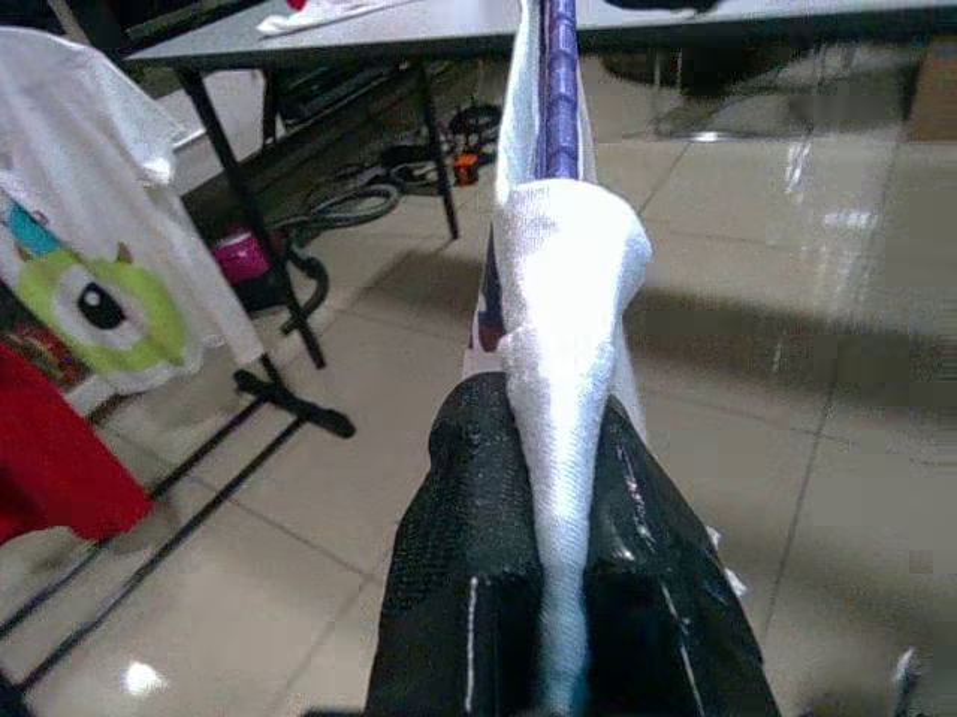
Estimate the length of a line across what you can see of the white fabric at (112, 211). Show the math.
Actual span ≈ 20.9 cm
Edge pixels: (77, 252), (172, 145)
Span in pixels = √((172 − 77)² + (252 − 145)²) = 143 px
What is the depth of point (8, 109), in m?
0.76
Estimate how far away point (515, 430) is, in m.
0.07
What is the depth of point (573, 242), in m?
0.08
